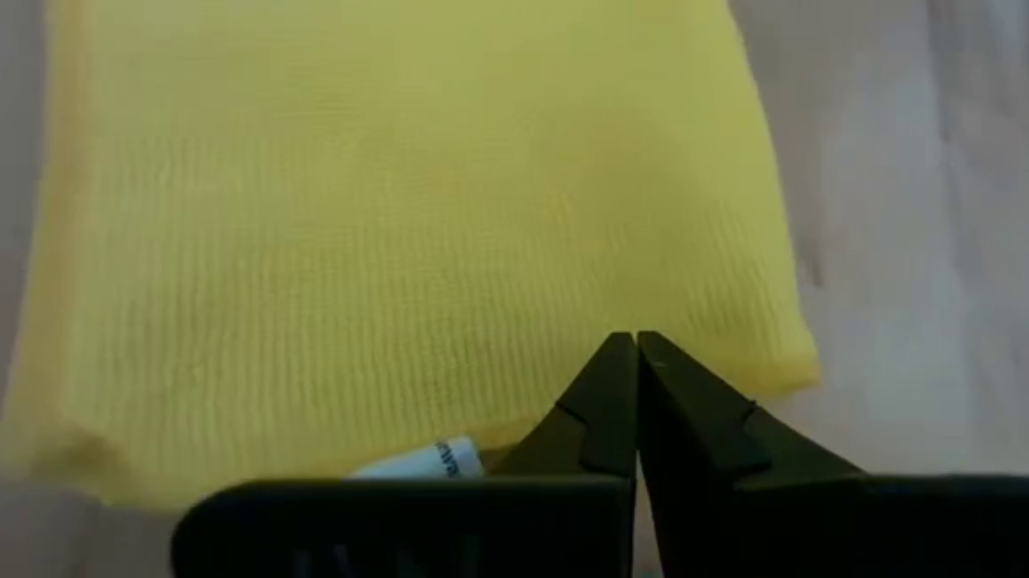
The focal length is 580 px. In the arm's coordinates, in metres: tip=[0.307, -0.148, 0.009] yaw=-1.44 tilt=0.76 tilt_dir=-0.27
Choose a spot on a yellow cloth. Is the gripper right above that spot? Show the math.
Yellow cloth: at (413, 171)
Spot straight below the gripper: (596, 375)
Error right in the picture: about -0.042 m
Error up in the picture: about 0.041 m
Picture right, in the arm's axes = (cos(yaw), sin(yaw)) = (cos(-1.44), sin(-1.44)) = (0.130, -0.991)
Picture up, in the arm's axes = (-sin(yaw), cos(yaw)) = (0.991, 0.130)
Move = error right * picture right + error up * picture up = -0.042 * (0.130, -0.991) + 0.041 * (0.991, 0.130) = (0.035, 0.047) m
New position = tip + move = (0.307, -0.148) + (0.035, 0.047) = (0.342, -0.101) m
Length of the move = sqrt(0.035^2 + 0.047^2) = 0.059 m
Lined up (within 0.02 m)? 0.059 >= 0.02, so no
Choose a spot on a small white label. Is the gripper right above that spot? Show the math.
Small white label: at (404, 465)
Spot straight below the gripper: (596, 375)
Error right in the picture: about -0.039 m
Error up in the picture: about -0.018 m
Picture right, in the arm's axes = (cos(yaw), sin(yaw)) = (cos(-1.44), sin(-1.44)) = (0.130, -0.991)
Picture up, in the arm's axes = (-sin(yaw), cos(yaw)) = (0.991, 0.130)
Move = error right * picture right + error up * picture up = -0.039 * (0.130, -0.991) + (-0.018) * (0.991, 0.130) = (-0.023, 0.036) m
New position = tip + move = (0.307, -0.148) + (-0.023, 0.036) = (0.284, -0.112) m
Length of the move = sqrt((-0.023)^2 + 0.036^2) = 0.043 m
Lined up (within 0.02 m)? 0.043 >= 0.02, so no
